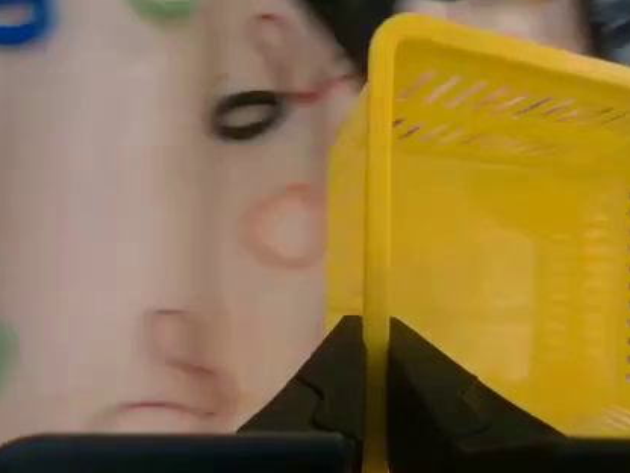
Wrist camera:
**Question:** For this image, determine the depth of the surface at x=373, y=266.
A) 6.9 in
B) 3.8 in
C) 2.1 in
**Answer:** B

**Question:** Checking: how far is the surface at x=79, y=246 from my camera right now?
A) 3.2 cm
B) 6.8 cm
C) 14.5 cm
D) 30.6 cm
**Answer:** D

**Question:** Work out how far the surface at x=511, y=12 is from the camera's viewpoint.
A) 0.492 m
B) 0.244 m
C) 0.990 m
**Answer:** A

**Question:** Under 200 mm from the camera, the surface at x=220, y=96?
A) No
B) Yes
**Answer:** A

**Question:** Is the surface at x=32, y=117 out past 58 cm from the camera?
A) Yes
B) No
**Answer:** B

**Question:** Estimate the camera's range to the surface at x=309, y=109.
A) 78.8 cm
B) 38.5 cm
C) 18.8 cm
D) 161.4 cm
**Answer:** B

